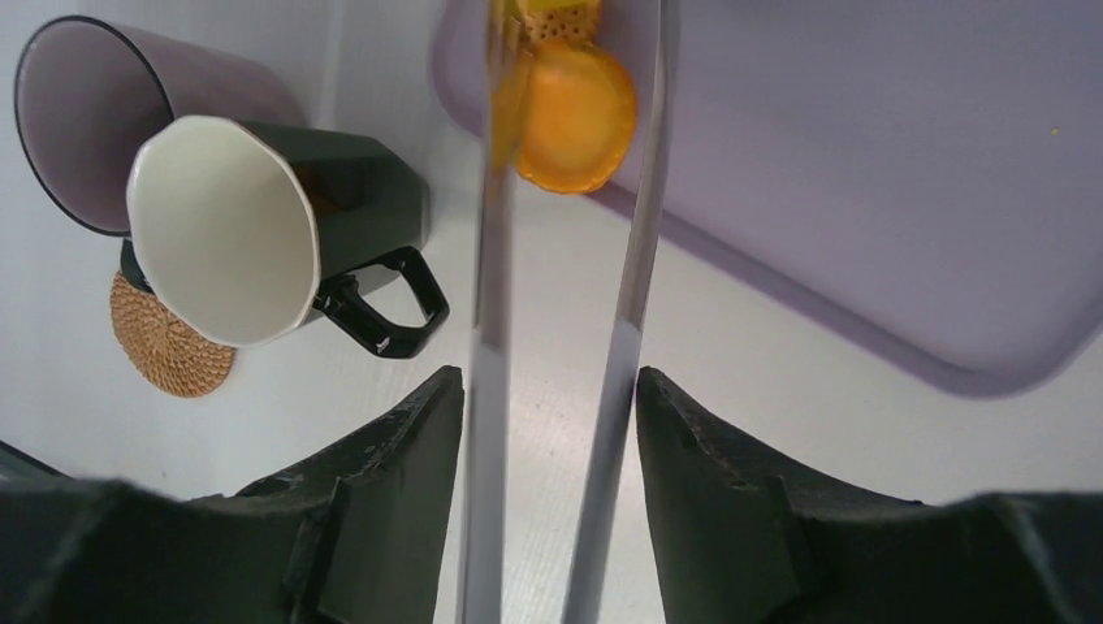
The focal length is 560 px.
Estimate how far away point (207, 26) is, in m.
0.30
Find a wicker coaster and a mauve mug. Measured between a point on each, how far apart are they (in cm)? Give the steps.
Wicker coaster: at (177, 358), depth ≈ 37.0 cm
Mauve mug: at (112, 78), depth ≈ 26.5 cm
Gap in the image plane ≈ 14.8 cm
Depth gap = 37.0 − 26.5 = 10.5 cm
Distance = √(gap in the image plane² + depth gap²) = √(14.8² + 10.5²) = 18.1 cm
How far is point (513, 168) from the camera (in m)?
0.27
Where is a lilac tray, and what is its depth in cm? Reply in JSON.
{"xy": [886, 187], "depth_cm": 23.4}
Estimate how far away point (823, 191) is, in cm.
24.1
